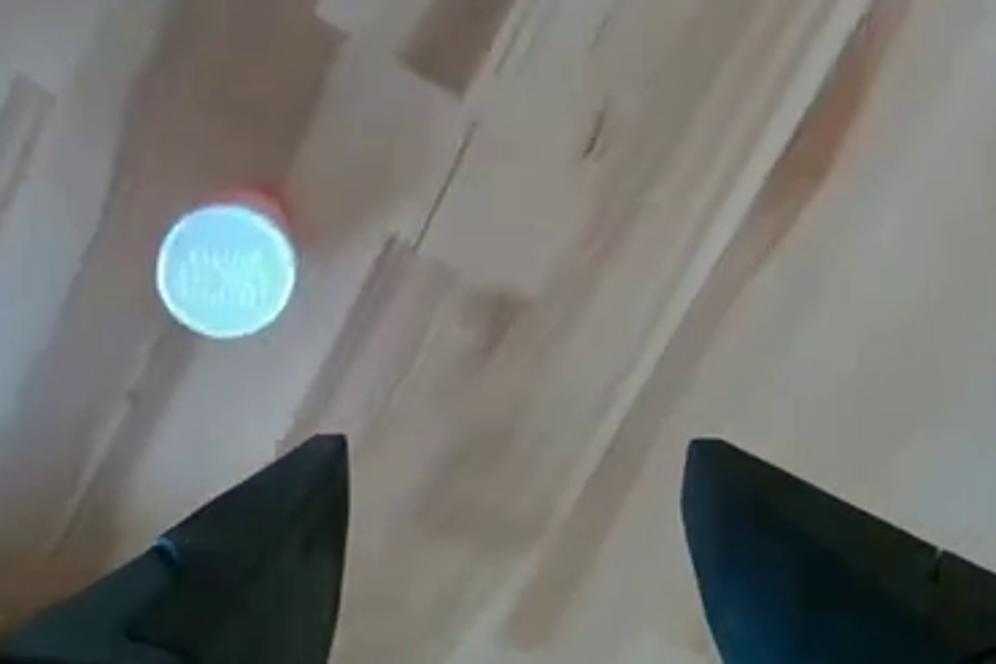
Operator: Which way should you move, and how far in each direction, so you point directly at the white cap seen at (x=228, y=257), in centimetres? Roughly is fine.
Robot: Left: 6 cm; up: 1 cm.
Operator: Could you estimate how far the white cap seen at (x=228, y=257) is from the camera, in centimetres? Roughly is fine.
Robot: 17 cm.
